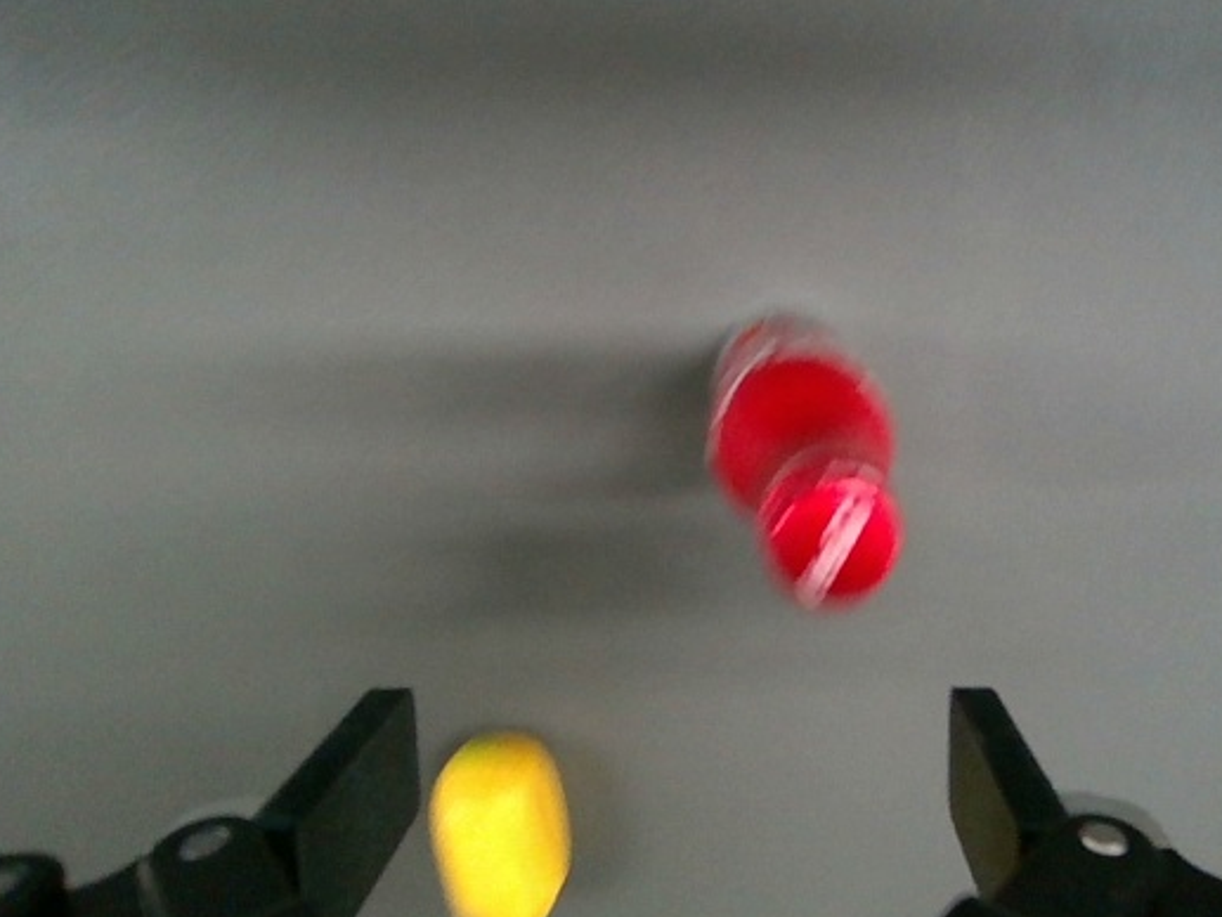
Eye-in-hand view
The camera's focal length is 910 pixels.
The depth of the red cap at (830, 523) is 18 centimeters.
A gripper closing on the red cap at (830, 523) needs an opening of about 3 centimeters.
